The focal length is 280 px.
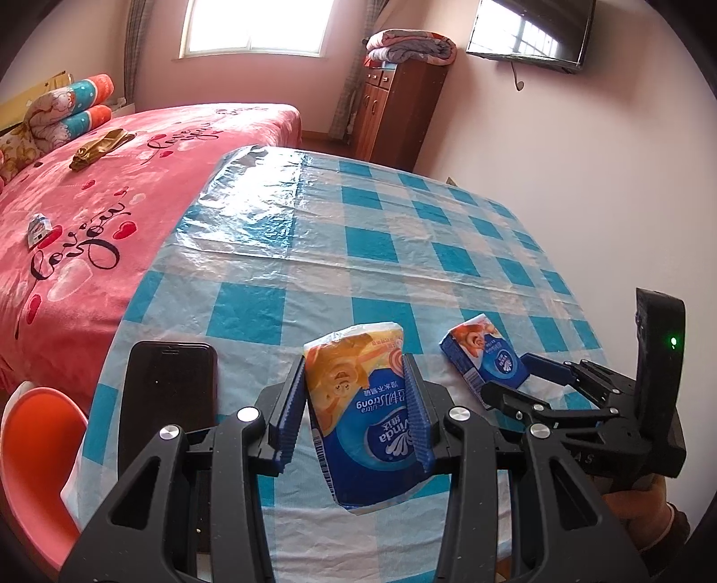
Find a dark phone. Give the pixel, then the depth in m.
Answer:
(167, 395), 0.133 m

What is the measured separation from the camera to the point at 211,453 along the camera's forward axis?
0.063m

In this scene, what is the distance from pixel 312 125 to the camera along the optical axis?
7.530 ft

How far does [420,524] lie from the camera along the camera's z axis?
0.121 m

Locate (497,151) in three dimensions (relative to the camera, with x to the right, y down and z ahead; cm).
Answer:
(56.9, -56.4, 88.6)

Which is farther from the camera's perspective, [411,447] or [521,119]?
[521,119]

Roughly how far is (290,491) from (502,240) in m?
0.460

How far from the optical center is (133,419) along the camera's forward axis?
113 millimetres

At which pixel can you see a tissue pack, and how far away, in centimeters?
[358,422], 9.9 centimeters

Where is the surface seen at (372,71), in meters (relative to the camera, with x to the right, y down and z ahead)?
(0.135, -1.713, 1.621)

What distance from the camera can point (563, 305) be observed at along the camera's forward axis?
0.339 m

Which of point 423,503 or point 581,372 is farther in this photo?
point 581,372

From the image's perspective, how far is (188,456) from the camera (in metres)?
0.060

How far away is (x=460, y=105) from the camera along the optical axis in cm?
110.4

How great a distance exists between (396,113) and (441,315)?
1.575m

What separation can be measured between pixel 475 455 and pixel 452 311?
21.4 centimetres

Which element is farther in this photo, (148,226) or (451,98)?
(451,98)

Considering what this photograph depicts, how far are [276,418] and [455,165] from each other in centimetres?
140.6

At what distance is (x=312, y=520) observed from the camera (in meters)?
0.113
